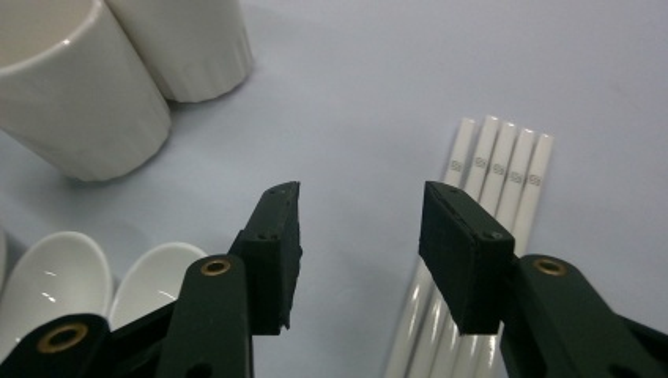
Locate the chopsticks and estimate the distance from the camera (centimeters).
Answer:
(500, 169), 15.5 centimeters

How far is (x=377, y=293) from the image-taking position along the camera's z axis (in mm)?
135

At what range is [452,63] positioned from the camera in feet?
0.665

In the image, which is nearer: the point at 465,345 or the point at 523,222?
the point at 465,345

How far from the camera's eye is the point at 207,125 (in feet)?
0.614

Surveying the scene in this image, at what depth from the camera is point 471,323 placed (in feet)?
0.241

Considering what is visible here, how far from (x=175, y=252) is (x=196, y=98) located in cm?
10.0

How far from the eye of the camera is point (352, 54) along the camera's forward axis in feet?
0.696

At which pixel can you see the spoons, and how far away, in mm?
(55, 276), 129 mm

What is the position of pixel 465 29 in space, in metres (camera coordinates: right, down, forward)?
(0.085, -0.103, 0.220)

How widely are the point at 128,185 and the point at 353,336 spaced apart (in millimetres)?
130

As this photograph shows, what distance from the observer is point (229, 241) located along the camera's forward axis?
5.91 inches

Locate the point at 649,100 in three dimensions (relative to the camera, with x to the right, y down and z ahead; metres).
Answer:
(0.168, -0.047, 0.181)

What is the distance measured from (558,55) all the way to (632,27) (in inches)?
2.23

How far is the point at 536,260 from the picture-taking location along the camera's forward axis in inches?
2.69

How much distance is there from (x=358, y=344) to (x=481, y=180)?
88 mm

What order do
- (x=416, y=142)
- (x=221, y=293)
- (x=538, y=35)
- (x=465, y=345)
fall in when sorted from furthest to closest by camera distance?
1. (x=538, y=35)
2. (x=416, y=142)
3. (x=465, y=345)
4. (x=221, y=293)

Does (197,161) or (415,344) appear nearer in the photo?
(415,344)

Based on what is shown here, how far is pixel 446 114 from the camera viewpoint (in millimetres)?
183
